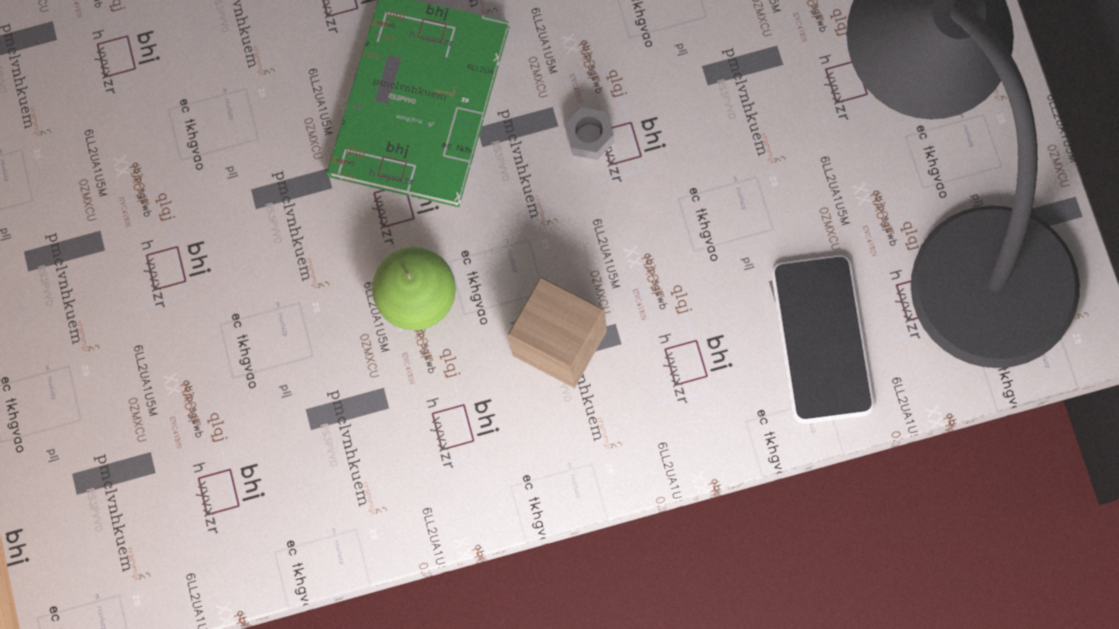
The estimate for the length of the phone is 0.5 ft.
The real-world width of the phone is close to 0.2 ft.
